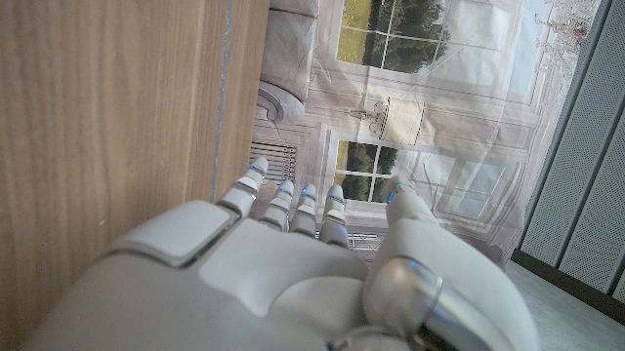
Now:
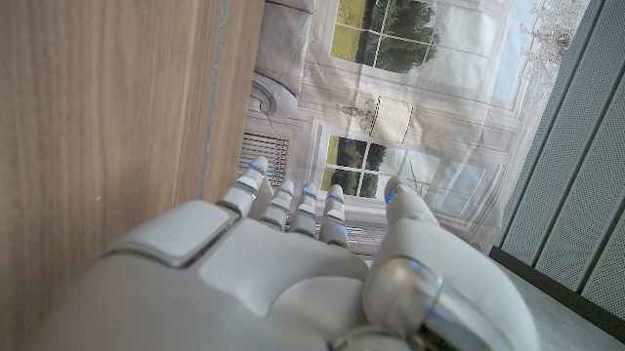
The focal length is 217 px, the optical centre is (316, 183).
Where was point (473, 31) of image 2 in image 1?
[485, 25]
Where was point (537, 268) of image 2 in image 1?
[561, 269]
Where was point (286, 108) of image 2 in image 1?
[293, 115]
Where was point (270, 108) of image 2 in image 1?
[277, 116]
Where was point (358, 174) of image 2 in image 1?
[370, 178]
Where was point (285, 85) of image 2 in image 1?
[292, 91]
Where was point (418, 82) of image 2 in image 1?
[428, 81]
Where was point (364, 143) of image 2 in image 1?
[375, 147]
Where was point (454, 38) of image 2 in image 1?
[465, 34]
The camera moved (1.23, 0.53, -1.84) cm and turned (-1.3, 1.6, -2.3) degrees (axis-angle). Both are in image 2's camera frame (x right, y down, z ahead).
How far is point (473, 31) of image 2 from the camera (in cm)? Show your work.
In image 1: (485, 25)
Lens distortion: small, but non-square pixels can throw off triangulation
Depth by eye ≈ 55.3 cm
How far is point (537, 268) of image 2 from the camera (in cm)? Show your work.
In image 1: (561, 269)
Lens distortion: small
With the camera's turn undone = (561, 269) rotated by (1.3, -1.6, 2.3) degrees = (542, 270)
Parallax in x = 542 − 537 = 5 px, too small to triangulate
Depth by eye ≈ 118.8 cm
